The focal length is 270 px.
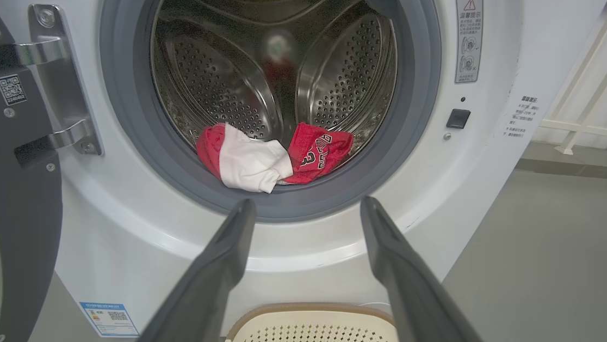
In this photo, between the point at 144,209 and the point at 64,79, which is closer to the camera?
the point at 64,79

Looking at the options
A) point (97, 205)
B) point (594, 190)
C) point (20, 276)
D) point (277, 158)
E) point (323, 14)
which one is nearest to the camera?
point (20, 276)

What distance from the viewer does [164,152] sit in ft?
0.99

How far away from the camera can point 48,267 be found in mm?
247

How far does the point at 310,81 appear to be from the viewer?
2.025 feet

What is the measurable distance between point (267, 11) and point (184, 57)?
20.7 cm

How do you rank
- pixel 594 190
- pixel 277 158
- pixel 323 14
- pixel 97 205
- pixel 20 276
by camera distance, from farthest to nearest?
pixel 594 190, pixel 323 14, pixel 277 158, pixel 97 205, pixel 20 276

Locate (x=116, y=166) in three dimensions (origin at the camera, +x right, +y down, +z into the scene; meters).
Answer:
(-0.214, -0.005, 0.302)

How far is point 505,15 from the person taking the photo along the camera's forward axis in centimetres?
24.6

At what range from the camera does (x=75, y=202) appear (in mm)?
300

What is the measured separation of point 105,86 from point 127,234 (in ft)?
0.59

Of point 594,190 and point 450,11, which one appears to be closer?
point 450,11

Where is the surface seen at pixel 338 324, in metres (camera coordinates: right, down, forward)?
(0.062, 0.272, 0.452)

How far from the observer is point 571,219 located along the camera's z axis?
100.8 cm

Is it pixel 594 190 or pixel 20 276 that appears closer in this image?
pixel 20 276

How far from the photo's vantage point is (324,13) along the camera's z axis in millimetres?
546

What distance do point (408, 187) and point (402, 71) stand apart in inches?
5.81

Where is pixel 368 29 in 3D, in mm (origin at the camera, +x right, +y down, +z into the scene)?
(137, -297, 562)

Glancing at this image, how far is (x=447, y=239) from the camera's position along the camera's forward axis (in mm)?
387

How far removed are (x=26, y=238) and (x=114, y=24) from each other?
202 millimetres

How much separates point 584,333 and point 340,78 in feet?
2.84

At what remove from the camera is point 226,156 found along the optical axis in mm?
379

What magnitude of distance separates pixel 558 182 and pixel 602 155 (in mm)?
472
